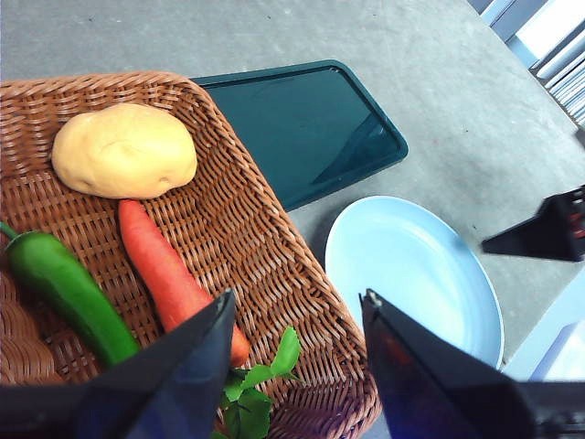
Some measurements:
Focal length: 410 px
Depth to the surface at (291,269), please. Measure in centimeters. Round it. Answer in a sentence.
The depth is 30 cm.
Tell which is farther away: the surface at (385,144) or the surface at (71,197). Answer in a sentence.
My answer is the surface at (385,144).
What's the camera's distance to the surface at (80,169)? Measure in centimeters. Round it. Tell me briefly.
Maybe 27 cm.
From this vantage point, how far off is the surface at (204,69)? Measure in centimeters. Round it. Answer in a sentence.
It's 44 cm away.
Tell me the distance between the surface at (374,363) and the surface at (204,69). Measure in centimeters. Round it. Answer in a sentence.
My estimate is 40 cm.
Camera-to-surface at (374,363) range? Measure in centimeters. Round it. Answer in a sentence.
It's roughly 11 cm from the lens.
